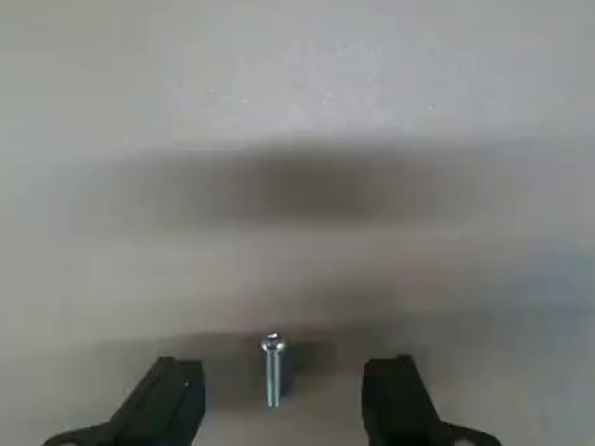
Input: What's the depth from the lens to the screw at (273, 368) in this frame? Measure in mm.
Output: Around 178 mm
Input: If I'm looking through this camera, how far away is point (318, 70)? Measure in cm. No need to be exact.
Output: Around 16 cm
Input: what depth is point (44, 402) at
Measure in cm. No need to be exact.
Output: Around 19 cm
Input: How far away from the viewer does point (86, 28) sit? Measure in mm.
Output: Around 168 mm
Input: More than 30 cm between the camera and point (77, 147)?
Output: Nope
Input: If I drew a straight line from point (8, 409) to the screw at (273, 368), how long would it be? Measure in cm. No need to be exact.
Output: Around 10 cm
